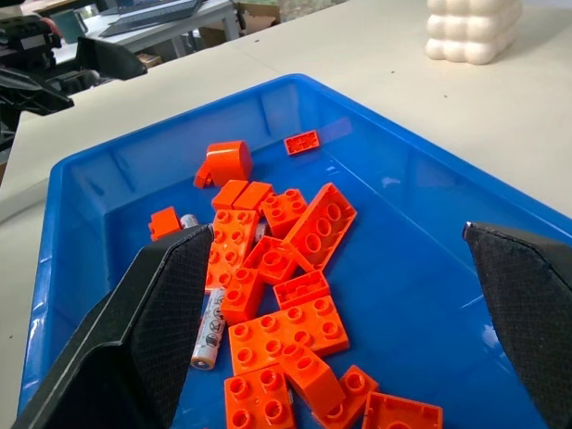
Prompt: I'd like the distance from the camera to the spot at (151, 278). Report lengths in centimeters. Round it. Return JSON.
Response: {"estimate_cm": 7}

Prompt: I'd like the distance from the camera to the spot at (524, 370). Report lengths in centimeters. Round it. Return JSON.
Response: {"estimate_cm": 8}

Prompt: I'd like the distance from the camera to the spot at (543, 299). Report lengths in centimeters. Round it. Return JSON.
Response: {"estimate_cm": 7}

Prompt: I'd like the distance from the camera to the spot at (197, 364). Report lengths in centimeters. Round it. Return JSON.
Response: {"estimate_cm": 19}

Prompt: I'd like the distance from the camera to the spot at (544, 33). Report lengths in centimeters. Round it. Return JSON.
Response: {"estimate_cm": 43}

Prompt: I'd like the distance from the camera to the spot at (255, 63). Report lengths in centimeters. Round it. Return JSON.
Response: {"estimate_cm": 58}

